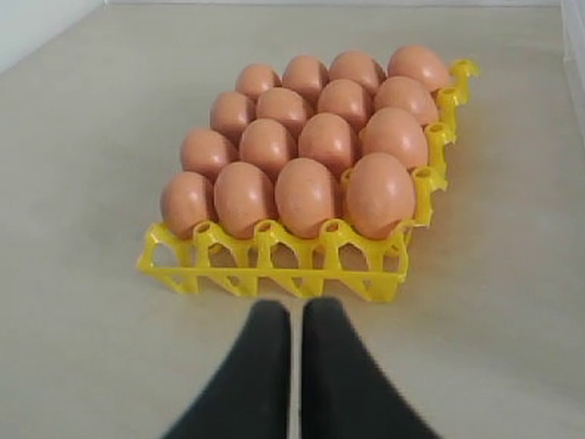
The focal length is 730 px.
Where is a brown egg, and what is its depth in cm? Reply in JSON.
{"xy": [380, 194], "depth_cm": 44.9}
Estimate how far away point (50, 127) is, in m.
0.828
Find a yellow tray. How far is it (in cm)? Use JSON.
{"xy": [367, 266], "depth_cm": 47.1}
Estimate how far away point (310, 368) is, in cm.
9.5
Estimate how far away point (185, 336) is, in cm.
48.3
